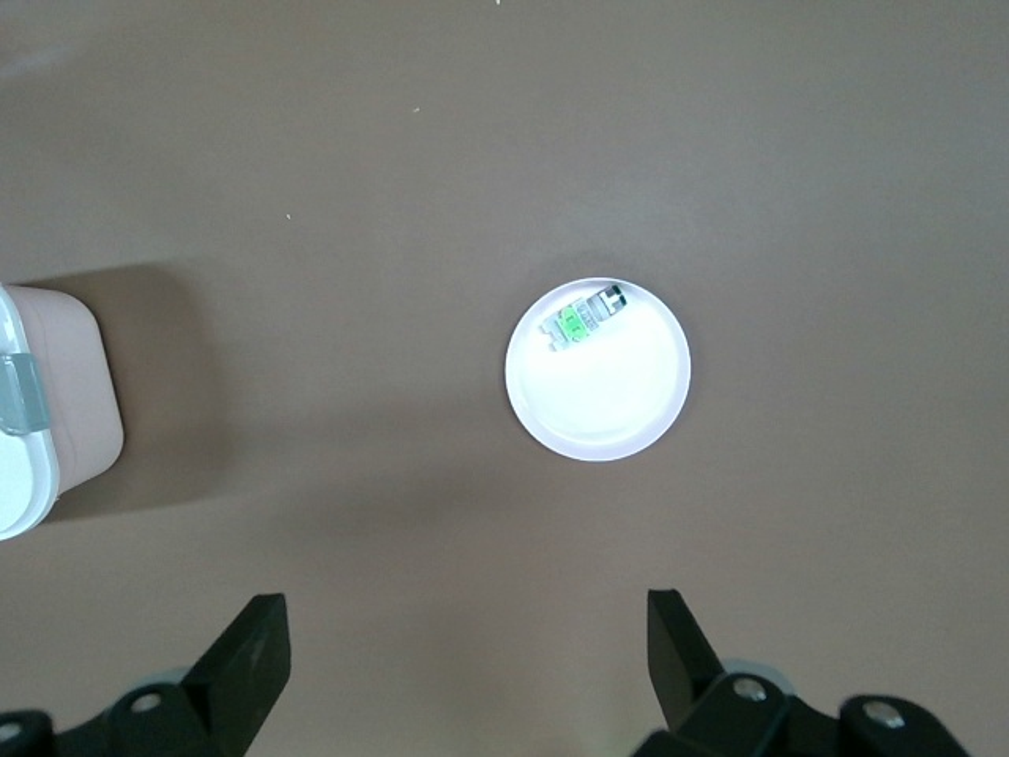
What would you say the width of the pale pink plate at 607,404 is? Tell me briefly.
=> The width across the pale pink plate at 607,404 works out to 18.6 cm.
